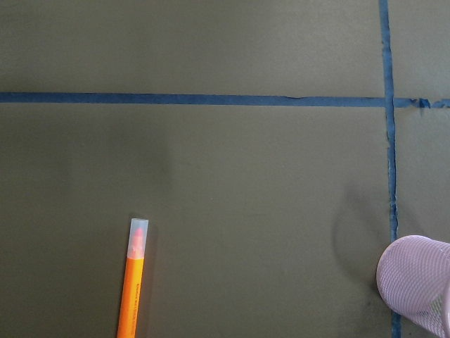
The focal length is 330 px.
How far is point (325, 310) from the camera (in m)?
0.323
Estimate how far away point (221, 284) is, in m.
0.316
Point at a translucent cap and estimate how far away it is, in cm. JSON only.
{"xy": [139, 225], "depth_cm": 30.8}
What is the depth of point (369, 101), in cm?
34.0
